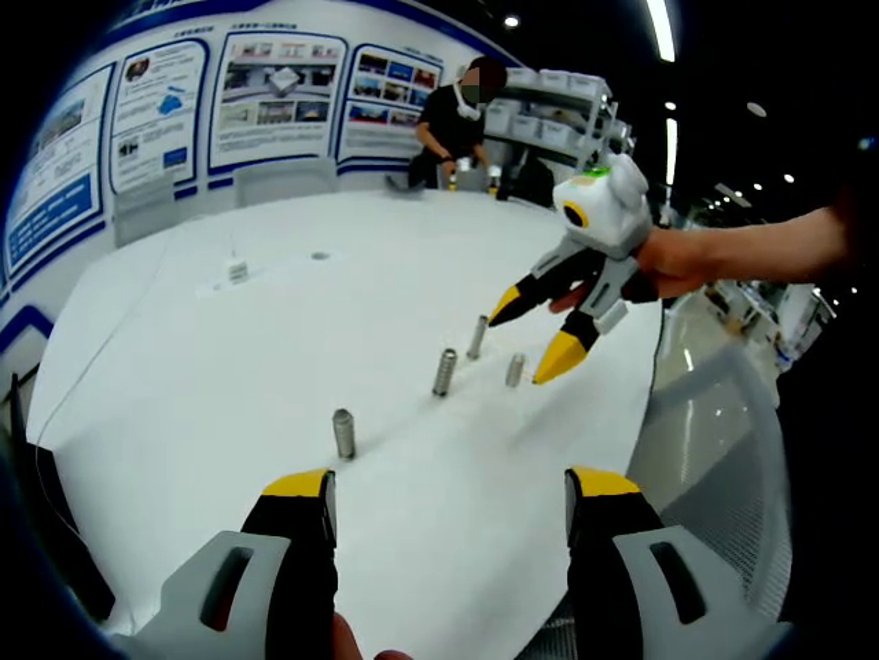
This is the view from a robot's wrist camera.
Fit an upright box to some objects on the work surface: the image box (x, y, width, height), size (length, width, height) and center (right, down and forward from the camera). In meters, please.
- silver metal bolt: [332, 408, 24, 53], [0.015, 0.011, 0.058], [-0.074, 0.085, 0.207] m
- silver metal bolt: [433, 349, 24, 48], [0.015, 0.007, 0.057], [0.004, 0.047, 0.284] m

